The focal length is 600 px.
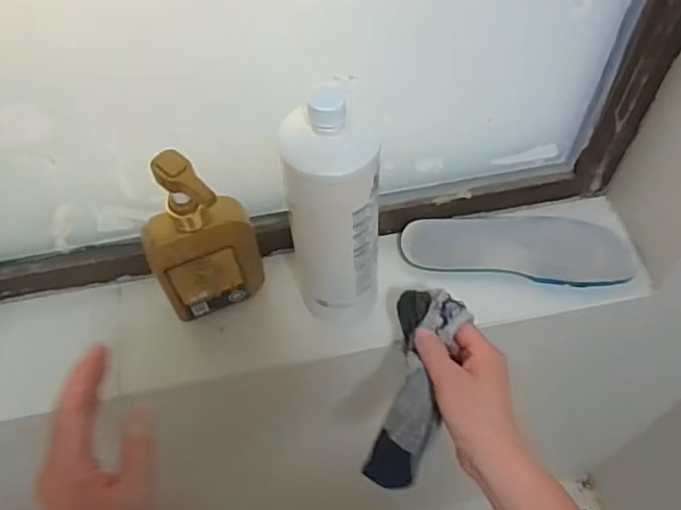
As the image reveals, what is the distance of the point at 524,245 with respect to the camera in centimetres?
65.1

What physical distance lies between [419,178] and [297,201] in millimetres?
191

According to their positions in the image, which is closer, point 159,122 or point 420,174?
point 159,122

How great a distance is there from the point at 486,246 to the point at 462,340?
0.550 ft

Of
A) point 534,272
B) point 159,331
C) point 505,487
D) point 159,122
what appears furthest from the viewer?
point 534,272

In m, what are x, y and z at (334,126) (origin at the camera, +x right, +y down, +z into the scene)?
(-0.004, -0.088, 0.413)

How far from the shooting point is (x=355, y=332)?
61.5 cm

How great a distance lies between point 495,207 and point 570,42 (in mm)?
204

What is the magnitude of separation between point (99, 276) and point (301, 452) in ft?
2.855

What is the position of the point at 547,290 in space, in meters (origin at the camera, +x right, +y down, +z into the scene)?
(0.213, 0.037, 0.622)

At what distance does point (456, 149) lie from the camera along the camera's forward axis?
0.587 m

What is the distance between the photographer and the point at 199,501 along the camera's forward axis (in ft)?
4.324

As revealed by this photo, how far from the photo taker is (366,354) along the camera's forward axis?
611 mm

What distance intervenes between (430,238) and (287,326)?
17.7 centimetres

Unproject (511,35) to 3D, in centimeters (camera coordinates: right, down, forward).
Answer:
(14.0, -17.9, 49.2)

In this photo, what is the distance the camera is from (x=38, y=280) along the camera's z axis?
2.024 feet

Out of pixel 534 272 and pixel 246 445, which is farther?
pixel 246 445

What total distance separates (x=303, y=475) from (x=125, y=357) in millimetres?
895

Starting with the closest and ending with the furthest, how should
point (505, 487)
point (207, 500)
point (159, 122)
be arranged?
point (505, 487) → point (159, 122) → point (207, 500)

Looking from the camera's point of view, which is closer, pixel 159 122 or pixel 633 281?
pixel 159 122

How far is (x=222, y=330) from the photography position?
60.5 cm

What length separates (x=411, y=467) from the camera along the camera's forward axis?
509 millimetres

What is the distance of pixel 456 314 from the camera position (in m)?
0.520
